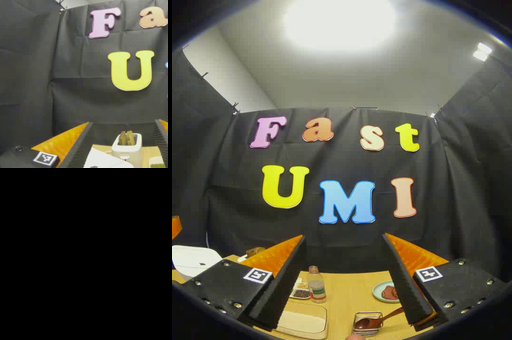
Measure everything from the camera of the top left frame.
What distance is the spot at <71, 39> from the camera at, in centimetres? -> 126.9 cm.
Compare the depth of the spot at <163, 29> and the spot at <63, 93>; which is closer to the camera? -> The spot at <163, 29>.
how far away is the spot at <50, 136> from the camera in this shot
Answer in centimetres. -> 115.8 cm.
